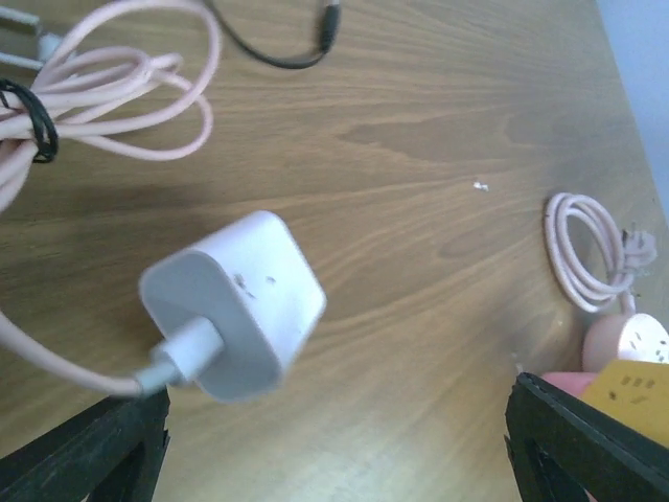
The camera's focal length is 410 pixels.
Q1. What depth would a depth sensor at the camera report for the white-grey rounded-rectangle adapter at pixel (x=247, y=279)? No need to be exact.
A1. It's 4 inches away.

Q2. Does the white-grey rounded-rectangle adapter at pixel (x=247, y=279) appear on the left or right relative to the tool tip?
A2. Pretty sure it's left.

